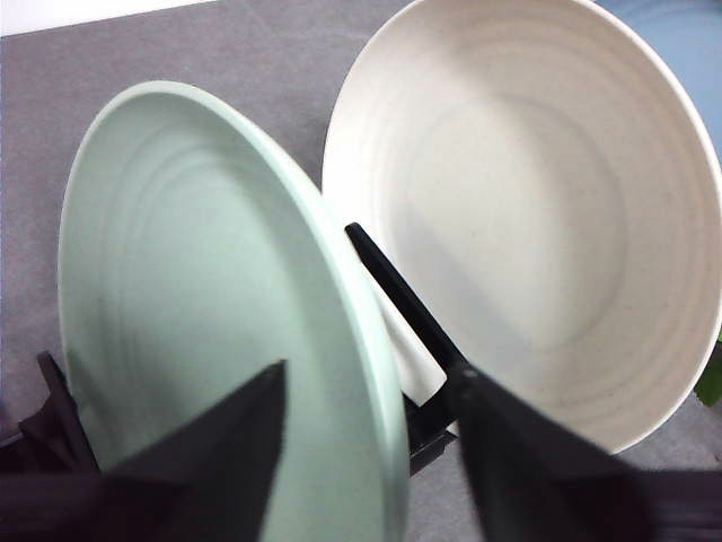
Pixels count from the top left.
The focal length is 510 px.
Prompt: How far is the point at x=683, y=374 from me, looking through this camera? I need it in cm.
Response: 16.9 cm.

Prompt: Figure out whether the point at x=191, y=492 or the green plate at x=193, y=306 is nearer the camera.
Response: The point at x=191, y=492.

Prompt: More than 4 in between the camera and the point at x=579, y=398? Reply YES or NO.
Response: YES.

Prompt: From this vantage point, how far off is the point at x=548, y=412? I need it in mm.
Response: Maybe 227 mm.

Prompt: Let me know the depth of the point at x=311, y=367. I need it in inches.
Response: I'd estimate 6.3 in.

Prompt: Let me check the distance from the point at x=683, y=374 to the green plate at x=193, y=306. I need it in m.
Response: They're about 0.179 m apart.

